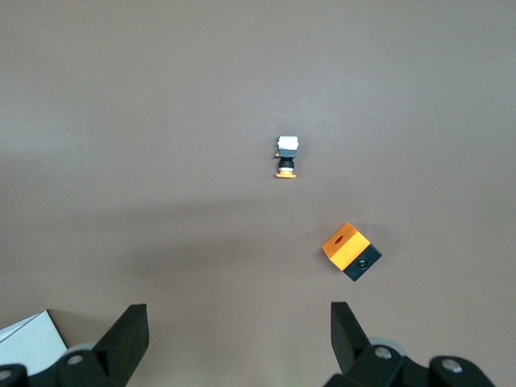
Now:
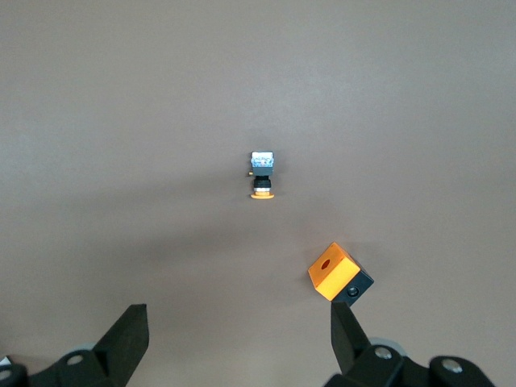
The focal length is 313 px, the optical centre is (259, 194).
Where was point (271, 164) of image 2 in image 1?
[295, 147]
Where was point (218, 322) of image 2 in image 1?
[237, 291]
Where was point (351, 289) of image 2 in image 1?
[361, 261]
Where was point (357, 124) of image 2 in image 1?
[372, 117]
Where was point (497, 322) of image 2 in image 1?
[492, 305]
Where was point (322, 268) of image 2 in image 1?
[336, 242]
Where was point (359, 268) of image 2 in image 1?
[369, 242]
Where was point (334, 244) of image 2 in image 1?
[346, 224]
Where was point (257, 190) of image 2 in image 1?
[282, 170]
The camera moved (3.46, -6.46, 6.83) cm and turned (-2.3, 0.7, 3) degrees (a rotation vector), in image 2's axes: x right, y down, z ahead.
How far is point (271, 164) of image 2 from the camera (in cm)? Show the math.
Same point in image 1: (295, 147)
Lens distortion: small
Corrected for the turn = (295, 147) rotated by (2.3, -0.7, -3) degrees = (289, 132)
Parallax in y = 132 - 164 = -32 px
Pixels from centre = 132 - 194 = -62 px
Depth = (focal length * move down - pixels from centre * move ahead) / parallax = (313 * (-6.46) - (-62) * 6.83) / (-32) = (-2021.98 - (-423.46)) / (-32) = -1598.52 / (-32) = 50.0 cm
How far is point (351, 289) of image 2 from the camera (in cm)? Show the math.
Same point in image 1: (361, 261)
Lens distortion: small
Corrected for the turn = (361, 261) rotated by (2.3, -0.7, -3) degrees = (359, 242)
Parallax in y = 242 - 289 = -47 px
Pixels from centre = 242 - 194 = 48 px
Depth = (focal length * move down - pixels from centre * move ahead) / parallax = (313 * (-6.46) - 48 * 6.83) / (-47) = (-2021.98 - 327.84) / (-47) = -2349.82 / (-47) = 50.0 cm
